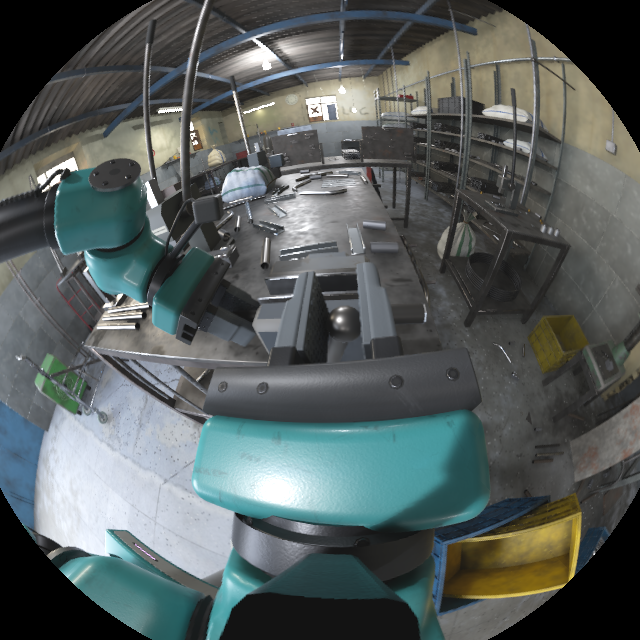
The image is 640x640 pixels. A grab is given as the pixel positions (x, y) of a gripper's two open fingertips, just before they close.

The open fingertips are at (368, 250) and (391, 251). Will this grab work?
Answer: No

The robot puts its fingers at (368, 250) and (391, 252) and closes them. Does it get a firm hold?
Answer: No

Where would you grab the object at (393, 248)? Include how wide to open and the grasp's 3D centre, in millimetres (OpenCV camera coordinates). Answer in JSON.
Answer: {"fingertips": [[364, 250], [402, 251]], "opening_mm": 86, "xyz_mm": [142, -153, 452]}

